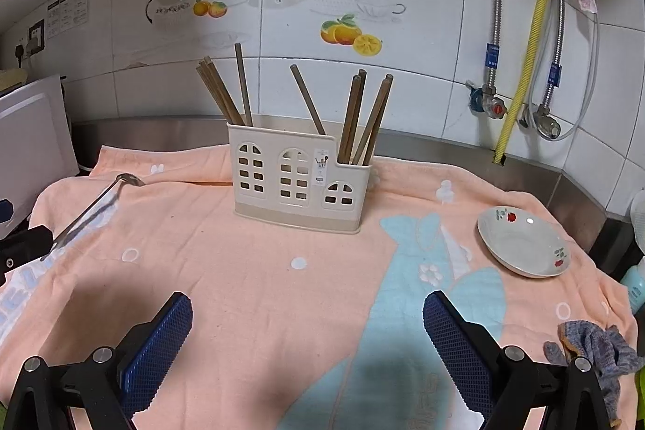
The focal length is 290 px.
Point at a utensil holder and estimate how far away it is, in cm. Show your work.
Pixel: (289, 177)
Opposite edges: (232, 172), (366, 188)
Apparent size = sqrt((366 - 232)^2 + (188 - 172)^2) = 135 px
Real size ≈ 18.7 cm
Depth = focal length * real size / apparent size = 290 * 18.7 / 135 = 40.2 cm
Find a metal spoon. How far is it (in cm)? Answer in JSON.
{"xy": [123, 177], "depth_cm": 43.6}
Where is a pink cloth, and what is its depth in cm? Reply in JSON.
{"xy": [273, 325], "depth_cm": 27.8}
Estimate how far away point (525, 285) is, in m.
0.319
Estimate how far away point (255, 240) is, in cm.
38.7
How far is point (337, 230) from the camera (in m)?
0.412
